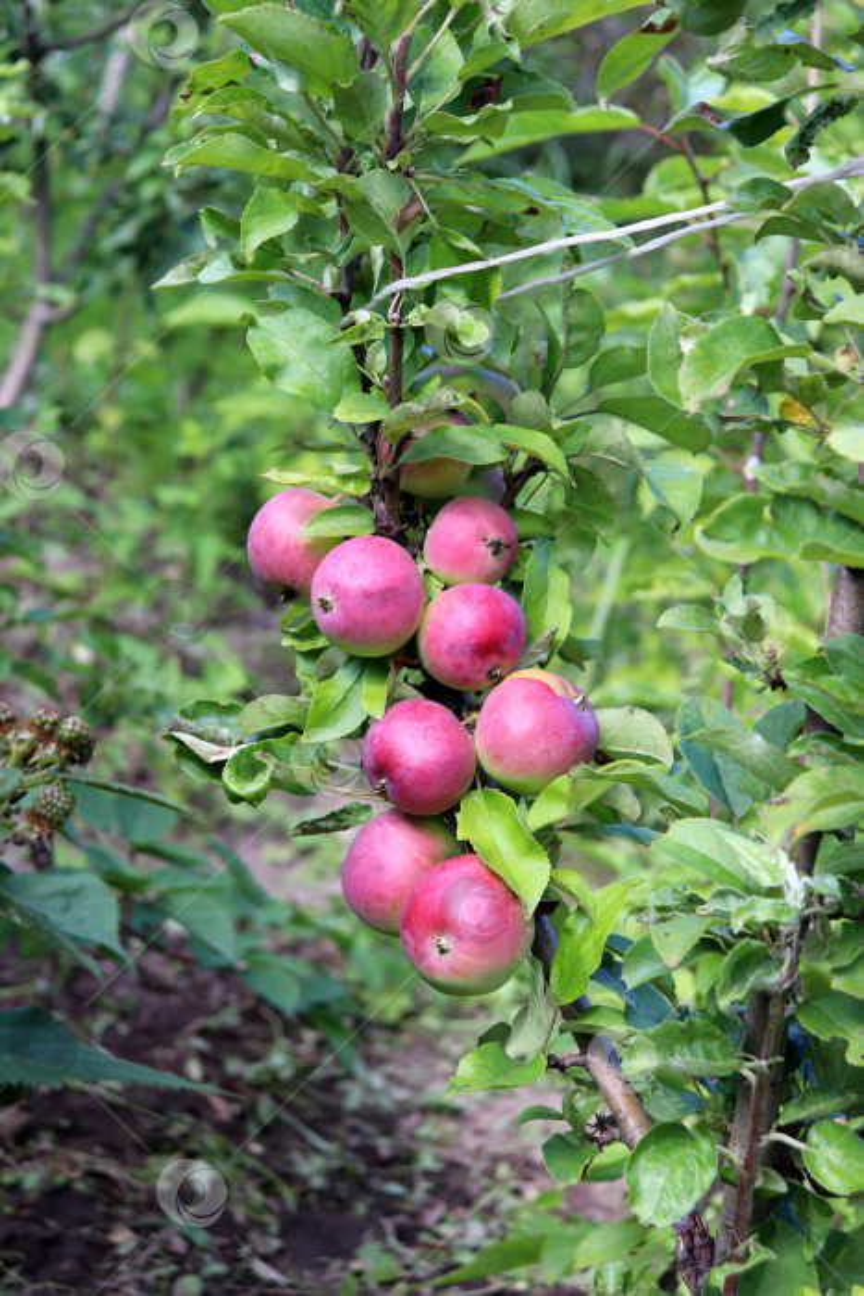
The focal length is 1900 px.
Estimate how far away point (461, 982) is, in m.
0.975
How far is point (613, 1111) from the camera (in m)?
0.985
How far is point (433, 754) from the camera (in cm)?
98.3
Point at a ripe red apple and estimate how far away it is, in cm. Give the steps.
Location: (465, 928)
Edges: (443, 863), (487, 993)
Size in pixels = sqrt((487 - 443)^2 + (993 - 863)^2) = 137 px
Physical size ≈ 7.0 cm
Depth = focal length * physical size / size in pixels = 1900 * 7.0 / 137 = 97.1 cm
